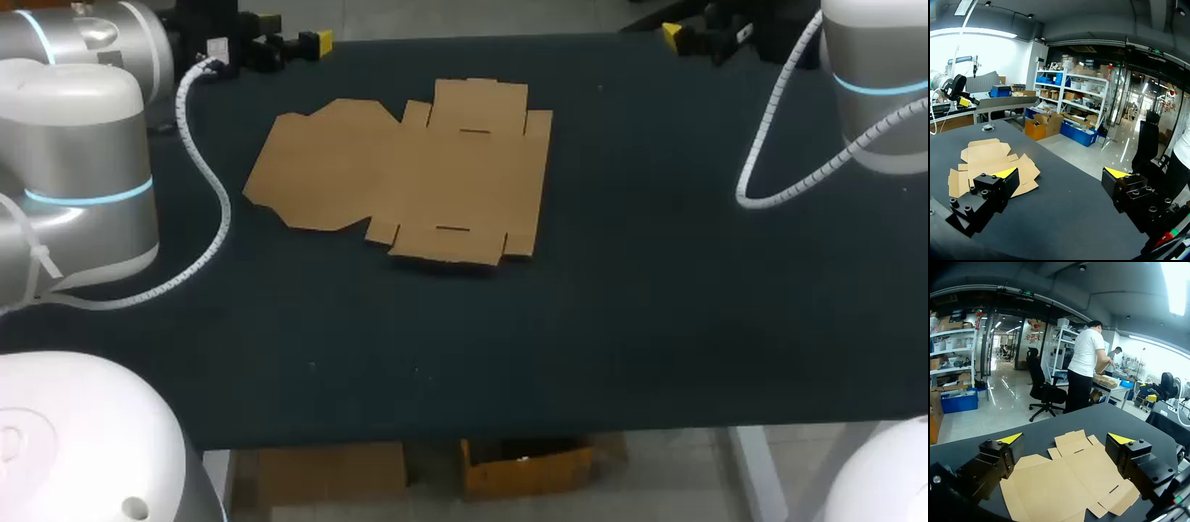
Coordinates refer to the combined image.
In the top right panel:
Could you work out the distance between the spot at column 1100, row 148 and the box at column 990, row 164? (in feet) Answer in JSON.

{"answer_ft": 7.2}

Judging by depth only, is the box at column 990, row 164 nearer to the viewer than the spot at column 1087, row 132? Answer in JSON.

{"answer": true}

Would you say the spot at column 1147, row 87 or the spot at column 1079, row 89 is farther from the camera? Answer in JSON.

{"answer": "spot at column 1147, row 87"}

